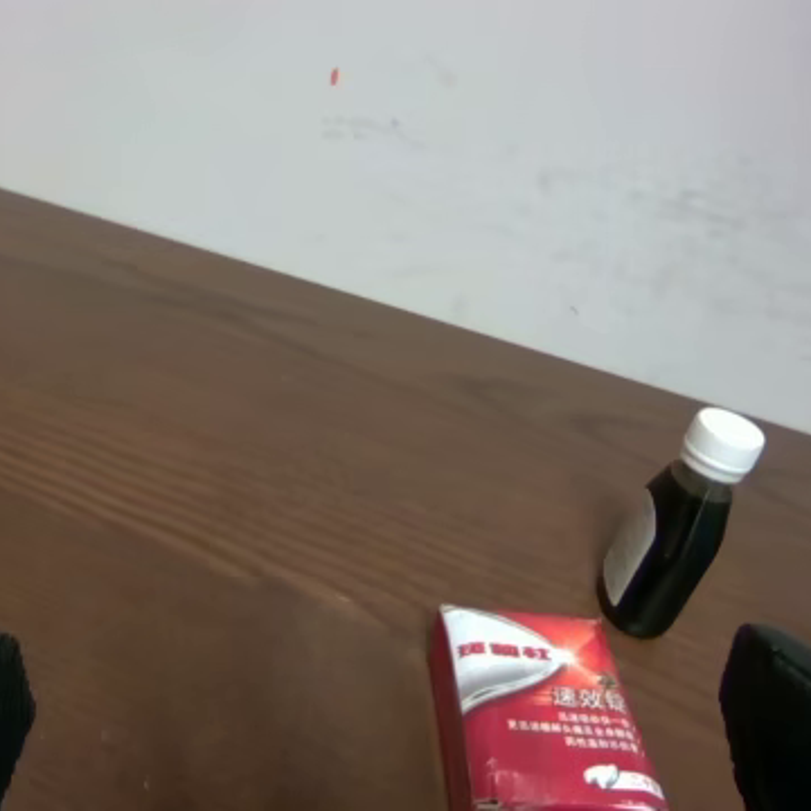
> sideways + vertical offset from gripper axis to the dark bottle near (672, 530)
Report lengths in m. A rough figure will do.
right 0.14 m, down 0.12 m
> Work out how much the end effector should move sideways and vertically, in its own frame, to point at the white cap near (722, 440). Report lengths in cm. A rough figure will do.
right 15 cm, down 8 cm
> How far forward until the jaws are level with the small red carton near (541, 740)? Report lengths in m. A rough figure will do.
0.10 m
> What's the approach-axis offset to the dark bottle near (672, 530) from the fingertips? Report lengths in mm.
200 mm
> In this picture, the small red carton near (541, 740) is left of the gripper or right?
right
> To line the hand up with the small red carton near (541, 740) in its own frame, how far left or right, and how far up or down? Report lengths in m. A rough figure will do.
right 0.06 m, down 0.14 m
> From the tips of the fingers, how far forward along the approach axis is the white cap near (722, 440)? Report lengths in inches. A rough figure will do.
8 in
